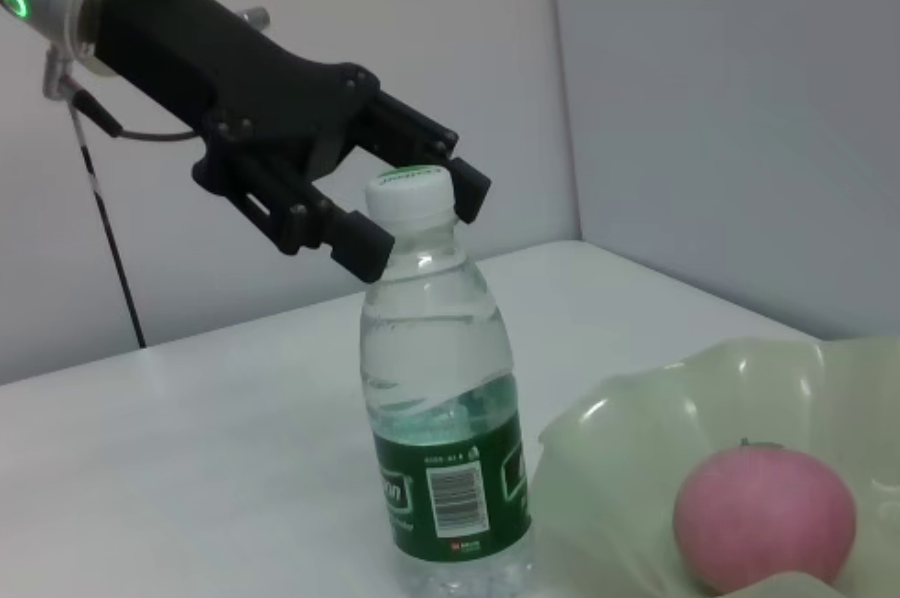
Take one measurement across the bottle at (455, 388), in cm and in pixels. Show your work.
Physical size ≈ 5.8 cm
Edges: (366, 399), (514, 381)
Size in the image = √((514 − 366)² + (399 − 381)²) = 149 px
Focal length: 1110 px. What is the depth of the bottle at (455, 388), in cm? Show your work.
Distance = focal length × physical size / size in the image = 1110 × 5.8 / 149 = 43.2 cm
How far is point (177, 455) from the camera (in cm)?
63.8
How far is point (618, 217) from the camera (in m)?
0.86
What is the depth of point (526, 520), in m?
0.46
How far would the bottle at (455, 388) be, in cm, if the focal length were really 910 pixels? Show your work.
Distance = focal length × physical size / size in the image = 910 × 5.8 / 149 = 35.4 cm
